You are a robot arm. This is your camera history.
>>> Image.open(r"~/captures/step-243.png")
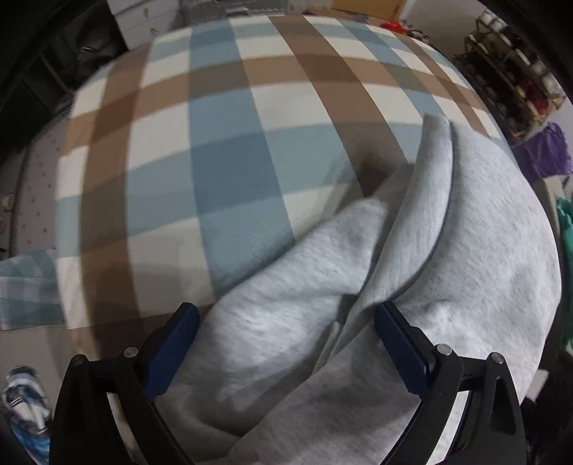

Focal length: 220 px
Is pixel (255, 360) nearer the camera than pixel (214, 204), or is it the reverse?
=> pixel (255, 360)
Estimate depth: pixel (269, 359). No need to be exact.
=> 11 centimeters
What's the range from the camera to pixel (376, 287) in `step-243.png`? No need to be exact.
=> 11 centimeters
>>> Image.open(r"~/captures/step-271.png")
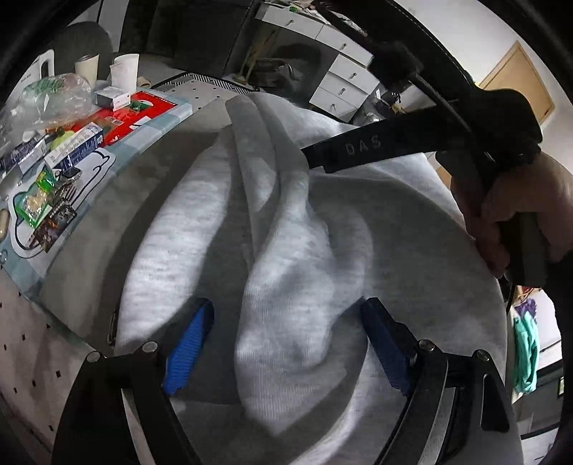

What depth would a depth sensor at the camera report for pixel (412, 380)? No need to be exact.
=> 5 centimeters
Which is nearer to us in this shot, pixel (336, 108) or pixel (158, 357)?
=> pixel (158, 357)
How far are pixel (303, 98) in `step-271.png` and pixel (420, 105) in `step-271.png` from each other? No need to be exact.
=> 104 centimeters
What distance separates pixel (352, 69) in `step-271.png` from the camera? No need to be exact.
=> 99 centimeters
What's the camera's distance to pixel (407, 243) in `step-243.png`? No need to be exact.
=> 11 centimeters
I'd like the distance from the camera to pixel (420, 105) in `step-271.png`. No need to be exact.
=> 134 centimeters
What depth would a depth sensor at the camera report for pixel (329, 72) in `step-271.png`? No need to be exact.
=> 105 centimeters
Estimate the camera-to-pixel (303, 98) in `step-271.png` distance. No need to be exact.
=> 128 centimeters
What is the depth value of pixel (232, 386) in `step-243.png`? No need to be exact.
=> 10 centimeters
